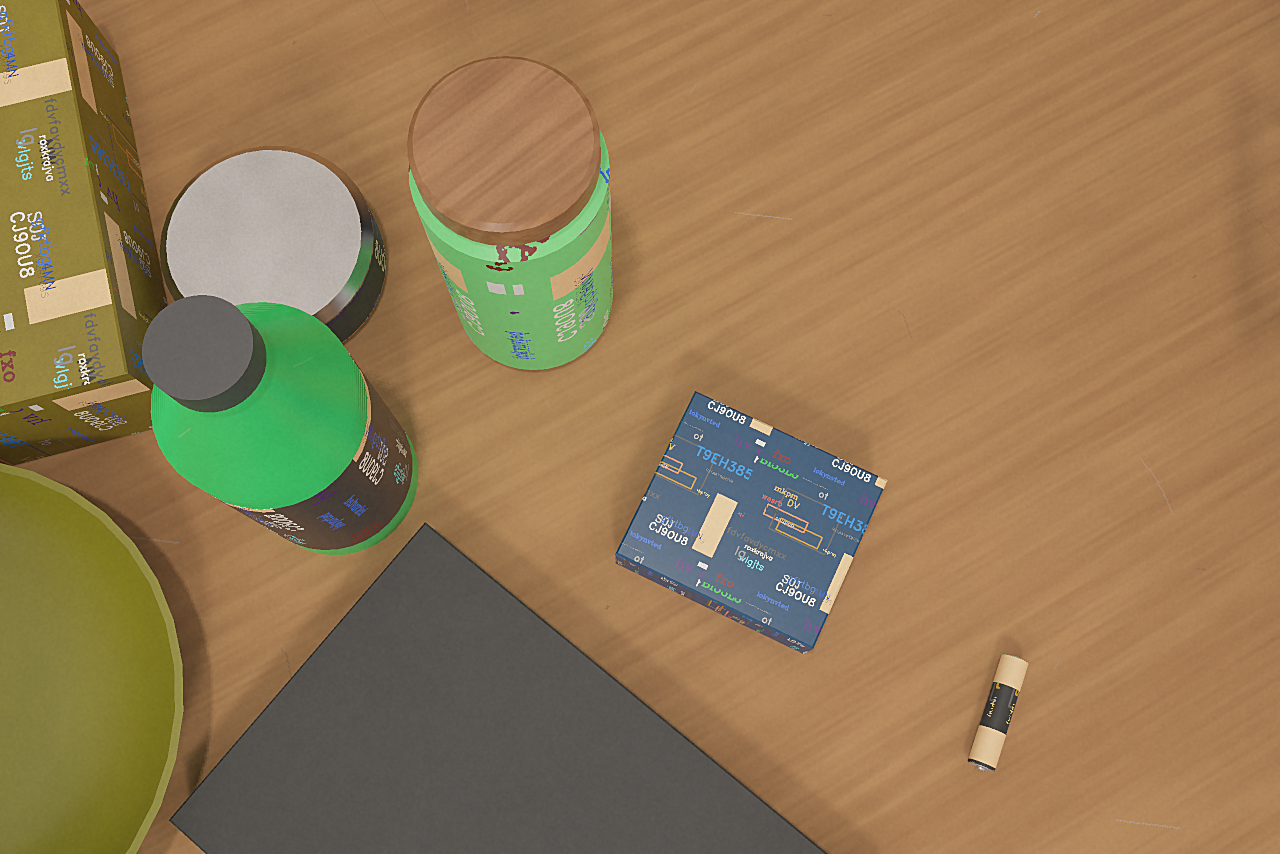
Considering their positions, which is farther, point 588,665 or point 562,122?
point 588,665

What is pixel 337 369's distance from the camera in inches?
14.92

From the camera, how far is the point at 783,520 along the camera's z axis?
18.44 inches

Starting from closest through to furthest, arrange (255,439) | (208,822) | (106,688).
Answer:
(255,439) → (208,822) → (106,688)

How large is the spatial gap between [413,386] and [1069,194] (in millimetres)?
294

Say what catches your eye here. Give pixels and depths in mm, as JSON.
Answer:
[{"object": "battery", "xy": [998, 713], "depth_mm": 469}, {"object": "bottle", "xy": [278, 422], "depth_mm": 359}]

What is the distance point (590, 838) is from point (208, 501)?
0.668 feet

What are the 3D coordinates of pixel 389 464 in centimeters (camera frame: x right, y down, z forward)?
(-9.0, 1.4, 44.2)

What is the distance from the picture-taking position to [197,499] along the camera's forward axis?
49.6cm

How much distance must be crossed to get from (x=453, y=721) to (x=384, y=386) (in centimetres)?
14.2

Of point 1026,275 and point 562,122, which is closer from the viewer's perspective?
point 562,122

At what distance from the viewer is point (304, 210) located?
49.0 cm

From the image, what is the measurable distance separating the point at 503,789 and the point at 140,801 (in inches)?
5.15

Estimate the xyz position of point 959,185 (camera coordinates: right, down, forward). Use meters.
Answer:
(0.139, -0.105, 0.534)

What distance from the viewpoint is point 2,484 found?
46.5 centimetres

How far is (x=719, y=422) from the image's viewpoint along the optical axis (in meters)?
0.478

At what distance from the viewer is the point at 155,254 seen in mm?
517

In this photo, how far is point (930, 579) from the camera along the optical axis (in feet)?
1.613
